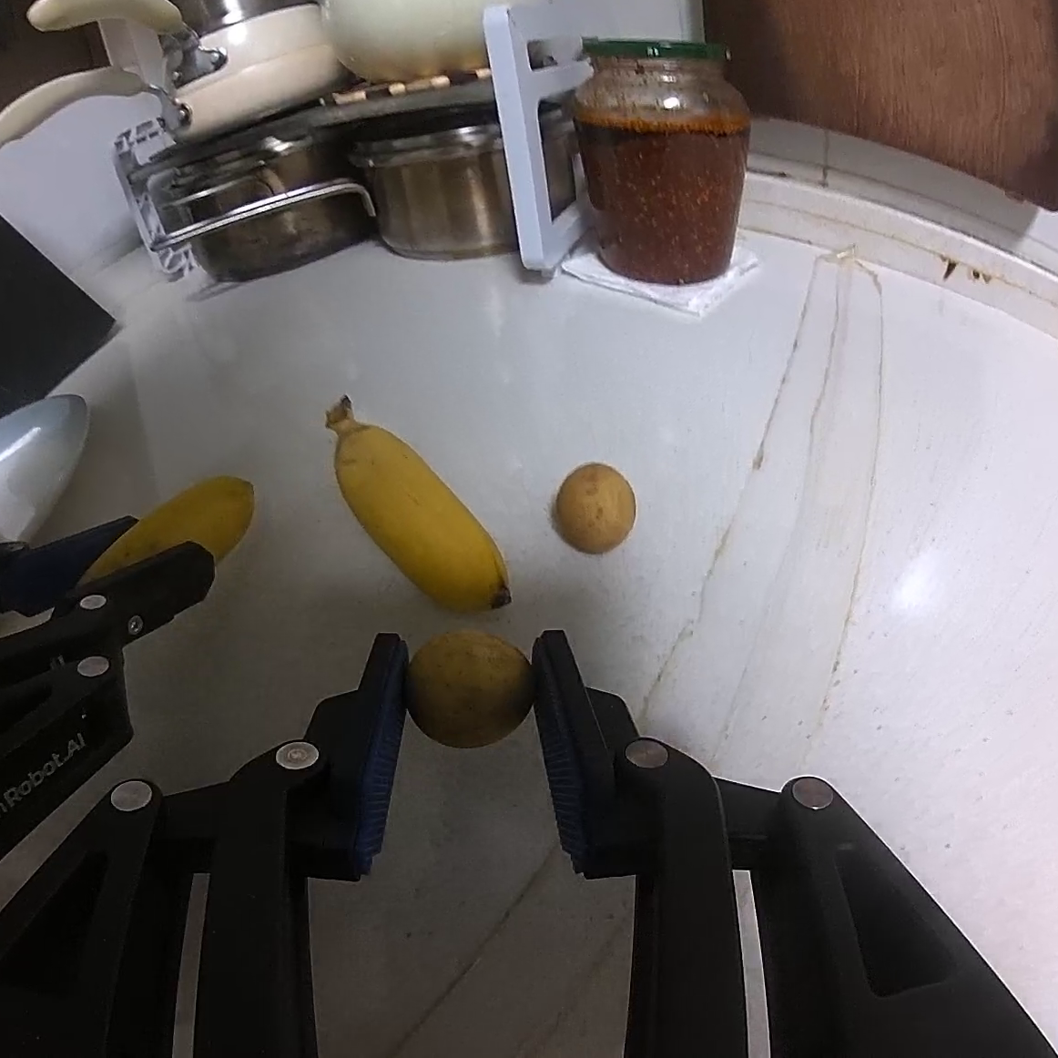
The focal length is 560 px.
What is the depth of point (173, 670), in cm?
17.3
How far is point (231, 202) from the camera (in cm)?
36.5
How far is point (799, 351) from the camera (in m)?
0.240
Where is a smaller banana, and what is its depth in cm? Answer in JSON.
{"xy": [391, 488], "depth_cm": 18.2}
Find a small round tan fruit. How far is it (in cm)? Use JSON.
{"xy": [467, 686], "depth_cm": 10.5}
